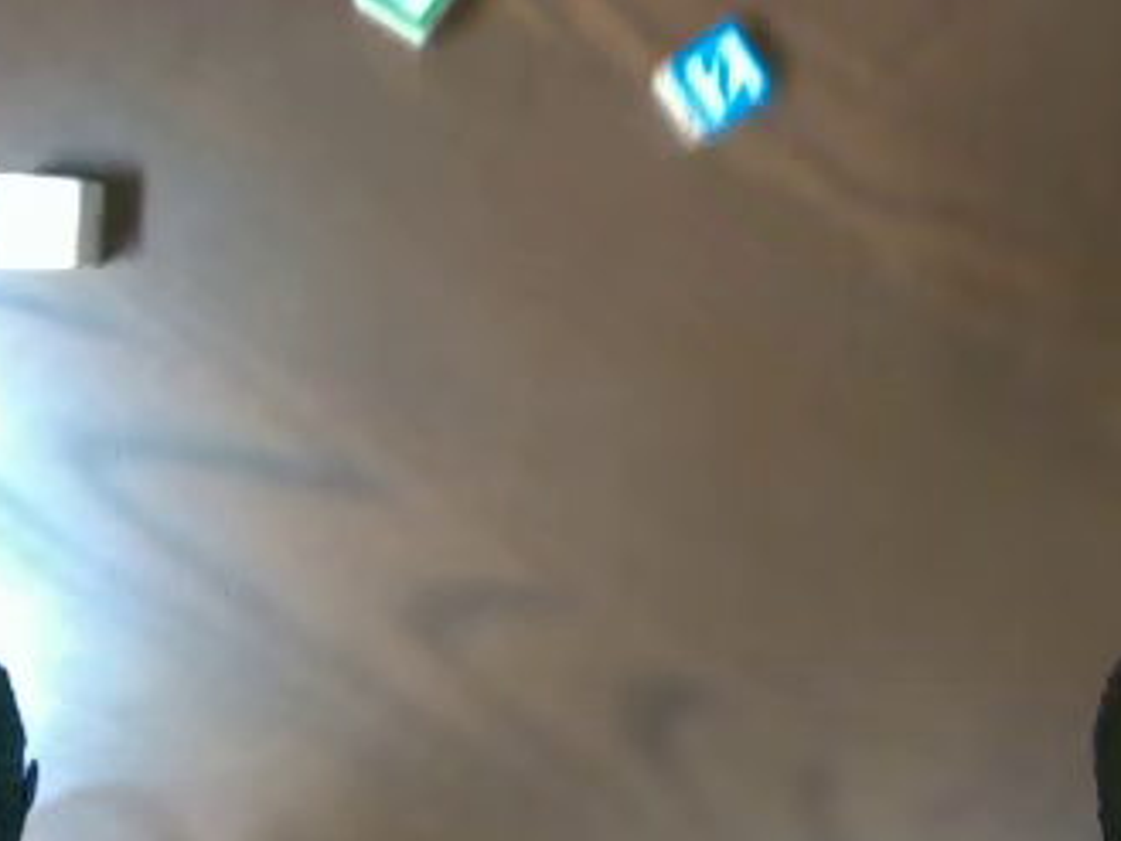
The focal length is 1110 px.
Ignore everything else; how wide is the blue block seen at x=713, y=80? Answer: 4.0 cm.
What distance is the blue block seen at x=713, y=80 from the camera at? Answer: 39.7 cm.
